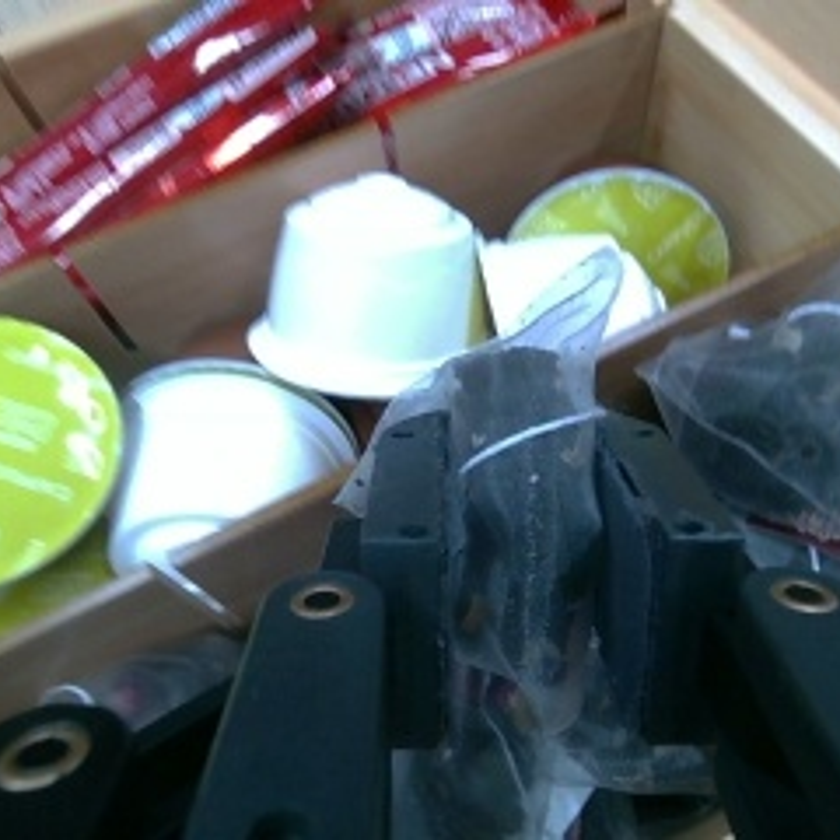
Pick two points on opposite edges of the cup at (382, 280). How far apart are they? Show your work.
Physical span ≈ 4.2 cm
Edge pixels: (348, 396), (411, 188)
Apparent span = √((411 - 348)² + (396 - 188)²) = 217 px
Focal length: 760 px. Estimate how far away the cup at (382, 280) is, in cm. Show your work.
Distance = focal length · physical span / apparent span = 760 · 4.2 / 217 = 14.7 cm
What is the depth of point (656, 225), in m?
0.163
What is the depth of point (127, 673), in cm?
12.6
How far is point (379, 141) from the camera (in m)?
0.158
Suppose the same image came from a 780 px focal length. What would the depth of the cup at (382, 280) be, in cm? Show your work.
Distance = focal length · physical span / apparent span = 780 · 4.2 / 217 = 15.1 cm
